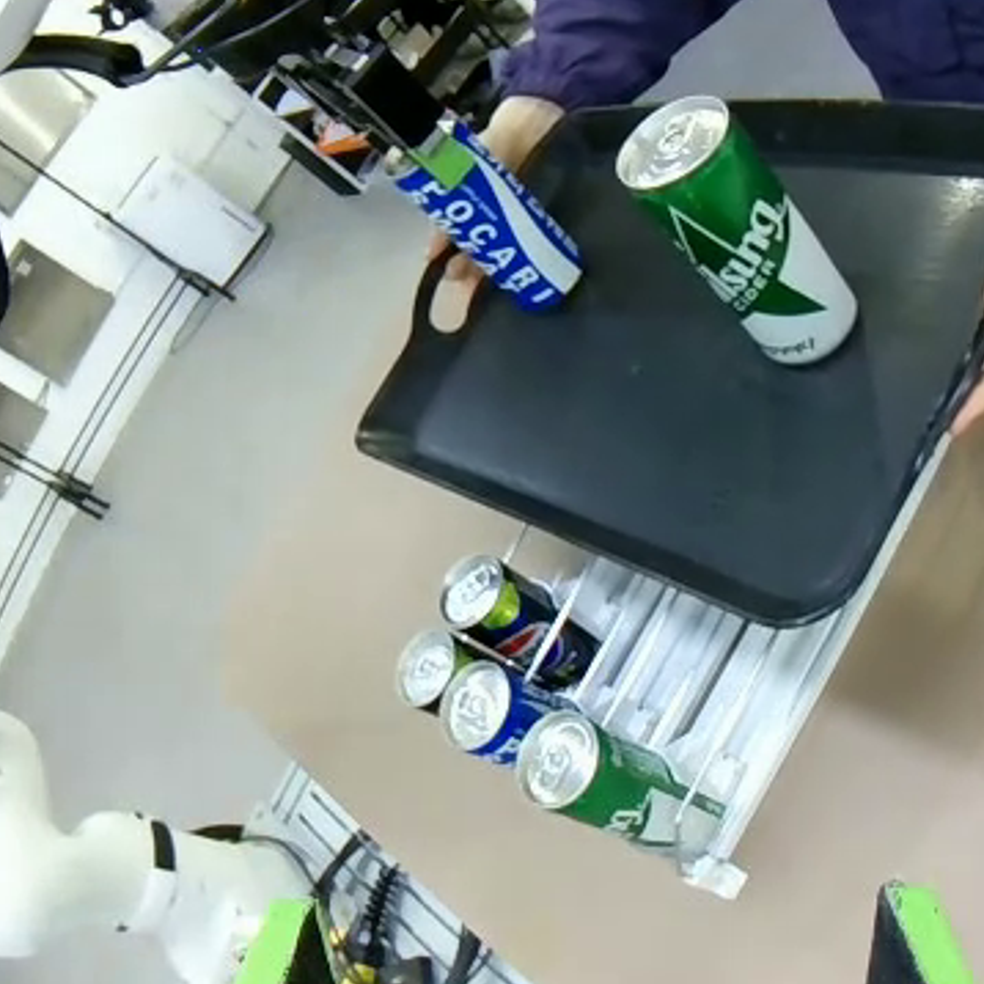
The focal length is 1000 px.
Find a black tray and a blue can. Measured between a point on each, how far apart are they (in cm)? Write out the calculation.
Black tray: at (625, 421), depth ≈ 54.3 cm
Blue can: at (452, 177), depth ≈ 50.4 cm
Difference in the image plane ≈ 16.1 cm
Depth difference = 54.3 - 50.4 = 3.9 cm
Total distance = sqrt(difference in the image plane^2 + depth difference^2) = sqrt(16.1^2 + 3.9^2) = 16.6 cm
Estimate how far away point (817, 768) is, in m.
0.571
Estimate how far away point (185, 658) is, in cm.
287.7
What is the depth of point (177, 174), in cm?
340.8
